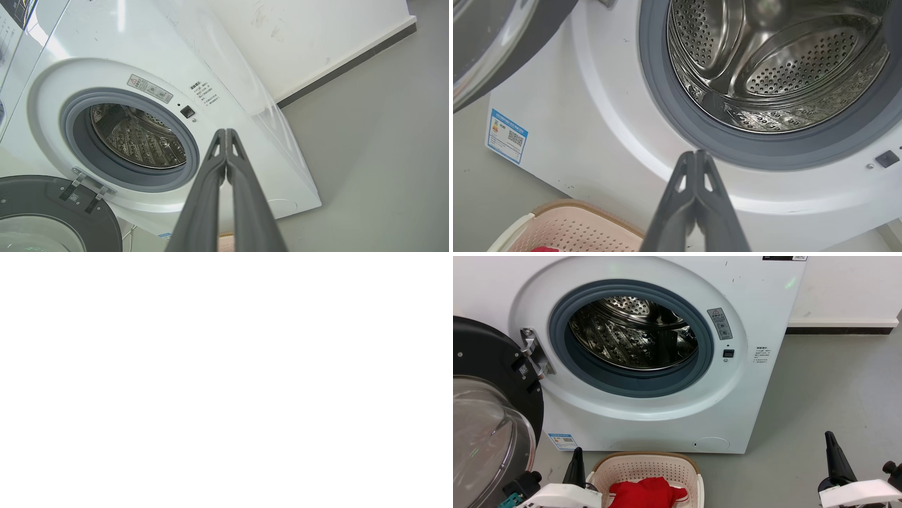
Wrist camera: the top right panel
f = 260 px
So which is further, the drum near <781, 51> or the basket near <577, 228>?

drum

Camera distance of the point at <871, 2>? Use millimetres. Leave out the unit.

544

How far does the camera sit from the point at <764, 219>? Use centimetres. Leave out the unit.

41.7

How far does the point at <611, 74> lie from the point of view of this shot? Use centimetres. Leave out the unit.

36.9

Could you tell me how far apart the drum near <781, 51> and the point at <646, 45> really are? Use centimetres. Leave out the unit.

45.8

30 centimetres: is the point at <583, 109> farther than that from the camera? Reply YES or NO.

YES.

